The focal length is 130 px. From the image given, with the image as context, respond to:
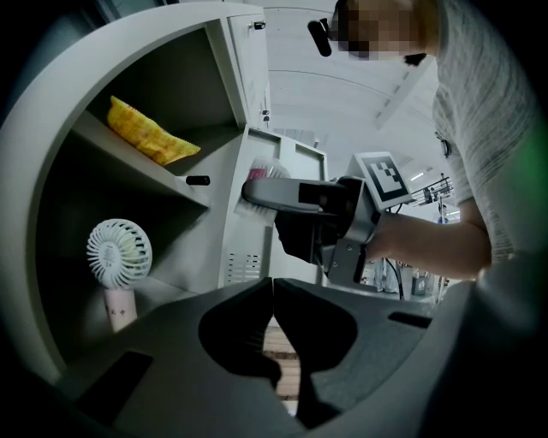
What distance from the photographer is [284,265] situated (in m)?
0.280

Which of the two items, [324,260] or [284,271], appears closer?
[324,260]

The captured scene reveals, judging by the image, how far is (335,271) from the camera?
0.119 metres

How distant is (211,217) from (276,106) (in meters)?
2.022

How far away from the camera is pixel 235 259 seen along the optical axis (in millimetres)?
258

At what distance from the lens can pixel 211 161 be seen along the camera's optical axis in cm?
29.7

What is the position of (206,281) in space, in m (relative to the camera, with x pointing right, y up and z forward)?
(-0.145, -0.140, 0.246)

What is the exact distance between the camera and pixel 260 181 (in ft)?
0.402

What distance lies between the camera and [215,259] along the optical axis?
25.4 cm

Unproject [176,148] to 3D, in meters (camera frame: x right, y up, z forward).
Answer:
(-0.108, 0.077, 0.114)

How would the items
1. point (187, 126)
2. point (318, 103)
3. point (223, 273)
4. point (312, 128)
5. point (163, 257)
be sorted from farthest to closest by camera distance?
point (312, 128) > point (318, 103) > point (187, 126) > point (163, 257) > point (223, 273)

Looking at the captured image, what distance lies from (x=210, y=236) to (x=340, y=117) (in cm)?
220.9

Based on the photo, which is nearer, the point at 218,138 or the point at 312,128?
the point at 218,138

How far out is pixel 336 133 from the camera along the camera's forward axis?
169.8cm

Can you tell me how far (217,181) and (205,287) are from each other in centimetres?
24.4

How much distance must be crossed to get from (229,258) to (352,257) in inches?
8.87

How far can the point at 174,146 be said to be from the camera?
111 mm

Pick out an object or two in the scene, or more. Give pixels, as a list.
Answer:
- small white hand fan [118,256]
